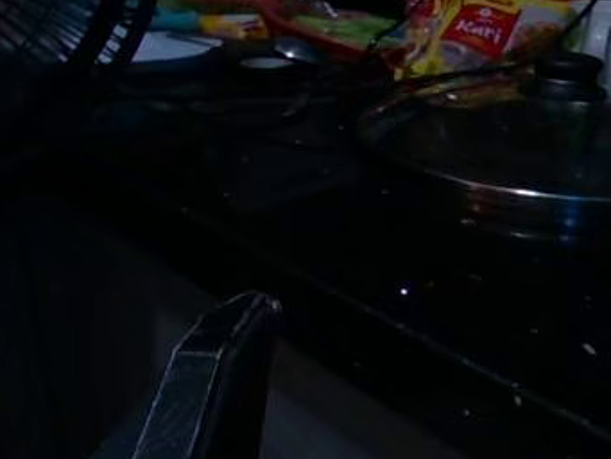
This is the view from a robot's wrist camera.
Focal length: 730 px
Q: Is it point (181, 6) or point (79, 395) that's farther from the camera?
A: Point (181, 6)
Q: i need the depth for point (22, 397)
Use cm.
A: Roughly 66.7 cm
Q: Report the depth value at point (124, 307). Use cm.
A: Roughly 56.5 cm
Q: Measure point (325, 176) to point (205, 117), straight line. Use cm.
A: Roughly 15.8 cm
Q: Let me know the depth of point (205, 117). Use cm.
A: Roughly 58.4 cm
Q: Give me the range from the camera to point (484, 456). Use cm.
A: Roughly 28.4 cm
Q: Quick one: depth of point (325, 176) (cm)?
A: Roughly 46.5 cm
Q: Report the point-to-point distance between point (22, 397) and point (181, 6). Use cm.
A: Roughly 43.8 cm
